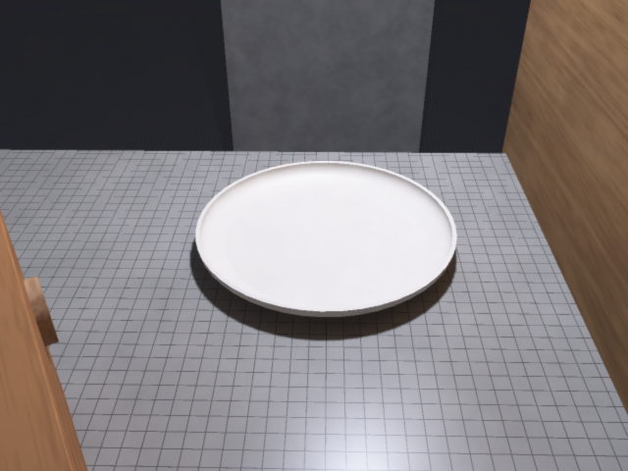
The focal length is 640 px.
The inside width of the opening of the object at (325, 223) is 18.7 centimetres.
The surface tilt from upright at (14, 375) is 90°.
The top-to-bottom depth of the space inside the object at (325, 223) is 1.4 centimetres.
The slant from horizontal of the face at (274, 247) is 0°.
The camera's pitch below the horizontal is 36°.
